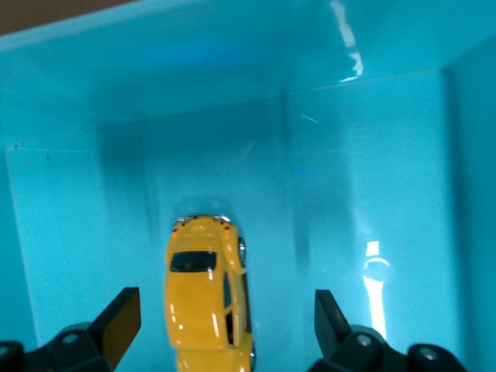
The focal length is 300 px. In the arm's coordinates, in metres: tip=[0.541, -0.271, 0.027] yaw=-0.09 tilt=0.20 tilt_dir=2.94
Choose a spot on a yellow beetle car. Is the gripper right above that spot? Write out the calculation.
Yellow beetle car: at (207, 310)
Spot straight below the gripper: (235, 287)
Offset right in the image ≈ -0.012 m
Offset up in the image ≈ -0.007 m
Image right, in the arm's axes = (cos(yaw), sin(yaw)) = (cos(-0.09), sin(-0.09)) = (0.996, -0.090)
Image up, in the arm's axes = (-sin(yaw), cos(yaw)) = (0.090, 0.996)
Move = offset right · image right + offset up · image up = -0.012 · (0.996, -0.090) + (-0.007) · (0.090, 0.996) = (-0.013, -0.006) m
Target = tip + move = (0.541, -0.271) + (-0.013, -0.006) = (0.528, -0.277) m
Distance to move = √((-0.013)² + (-0.006)²) = 0.014 m
Lined up (within 0.02 m)? 0.014 < 0.02, so yes
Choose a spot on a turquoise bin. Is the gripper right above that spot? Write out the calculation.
Turquoise bin: at (329, 124)
Spot straight below the gripper: (235, 287)
Offset right in the image ≈ 0.054 m
Offset up in the image ≈ 0.094 m
Image right, in the arm's axes = (cos(yaw), sin(yaw)) = (cos(-0.09), sin(-0.09)) = (0.996, -0.090)
Image up, in the arm's axes = (-sin(yaw), cos(yaw)) = (0.090, 0.996)
Move = offset right · image right + offset up · image up = 0.054 · (0.996, -0.090) + 0.094 · (0.090, 0.996) = (0.062, 0.089) m
Target = tip + move = (0.541, -0.271) + (0.062, 0.089) = (0.603, -0.182) m
Distance to move = √(0.062² + 0.089²) = 0.108 m
Lined up (within 0.02 m)? 0.108 ≥ 0.02, so no
